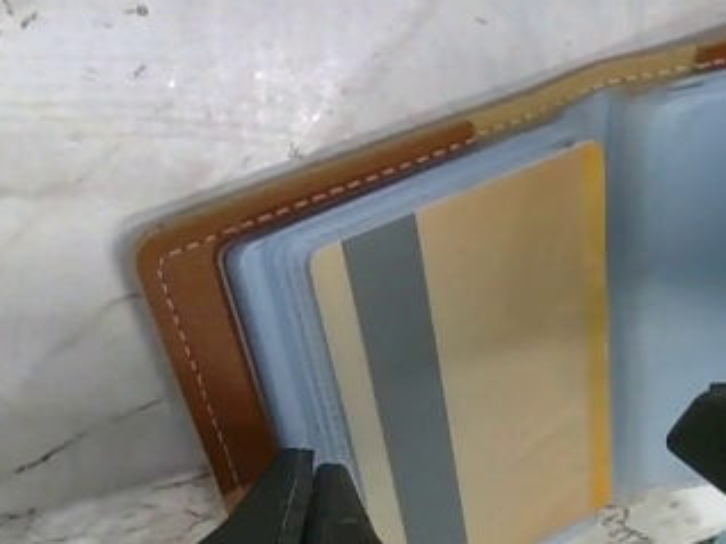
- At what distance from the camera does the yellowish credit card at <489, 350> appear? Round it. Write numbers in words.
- sixteen centimetres
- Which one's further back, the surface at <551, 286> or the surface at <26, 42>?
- the surface at <551, 286>
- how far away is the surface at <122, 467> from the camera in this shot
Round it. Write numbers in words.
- fifteen centimetres
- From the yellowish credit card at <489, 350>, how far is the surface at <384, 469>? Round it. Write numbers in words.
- three centimetres
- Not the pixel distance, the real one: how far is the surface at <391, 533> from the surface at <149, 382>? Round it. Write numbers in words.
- six centimetres
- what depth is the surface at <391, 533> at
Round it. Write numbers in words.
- seventeen centimetres
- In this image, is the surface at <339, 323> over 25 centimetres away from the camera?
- no
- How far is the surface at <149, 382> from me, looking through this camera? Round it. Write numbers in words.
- fifteen centimetres
